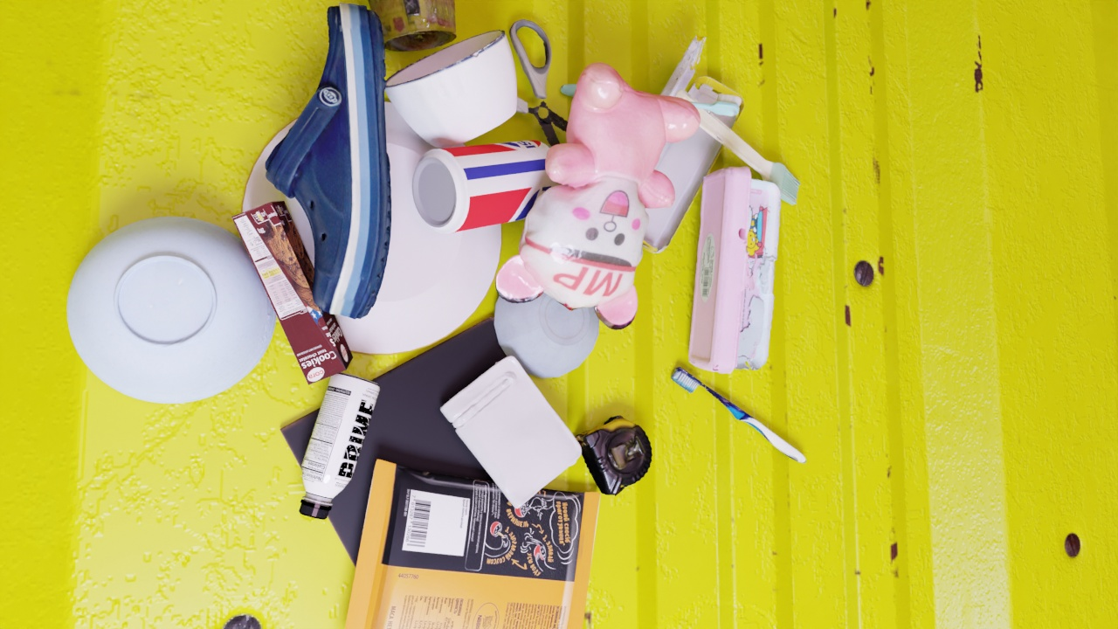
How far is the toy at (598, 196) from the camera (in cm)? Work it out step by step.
Edges: (608, 65), (511, 302)
Real size: about 22.2 cm
Size in the image = sqrt((608 - 511)^2 + (302 - 65)^2) = 256 px
Focal length: about 800 px
Distance = focal length * real size / size in the image = 800 * 22.2 / 256 = 69.4 cm
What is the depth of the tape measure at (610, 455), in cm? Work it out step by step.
Edges: (604, 422), (637, 481)
Real size: about 6.5 cm
Size in the image = sqrt((637 - 604)^2 + (481 - 422)^2) = 68 px
Distance = focal length * real size / size in the image = 800 * 6.5 / 68 = 76.5 cm
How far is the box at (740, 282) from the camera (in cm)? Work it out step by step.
Edges: (744, 167), (727, 374)
Real size: about 20.9 cm
Size in the image = sqrt((744 - 727)^2 + (374 - 167)^2) = 208 px
Distance = focal length * real size / size in the image = 800 * 20.9 / 208 = 80.4 cm
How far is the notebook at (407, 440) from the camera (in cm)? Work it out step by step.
Edges: (298, 460), (502, 349)
Real size: about 20.5 cm
Size in the image = sqrt((502 - 298)^2 + (460 - 349)^2) = 232 px
Distance = focal length * real size / size in the image = 800 * 20.5 / 232 = 70.7 cm
